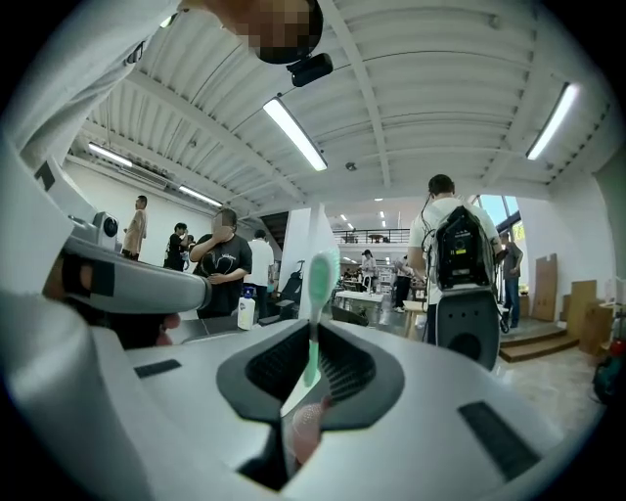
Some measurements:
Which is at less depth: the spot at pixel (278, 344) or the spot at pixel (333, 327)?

The spot at pixel (278, 344).

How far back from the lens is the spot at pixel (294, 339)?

Approx. 8.3 centimeters.

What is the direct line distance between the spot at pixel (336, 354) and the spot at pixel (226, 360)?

Approx. 6.5 centimeters.

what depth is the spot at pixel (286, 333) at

Approx. 8.1 centimeters.

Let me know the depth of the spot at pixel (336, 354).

Approx. 8.2 centimeters.

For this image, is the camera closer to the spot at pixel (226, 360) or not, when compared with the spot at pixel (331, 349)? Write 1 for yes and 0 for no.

1

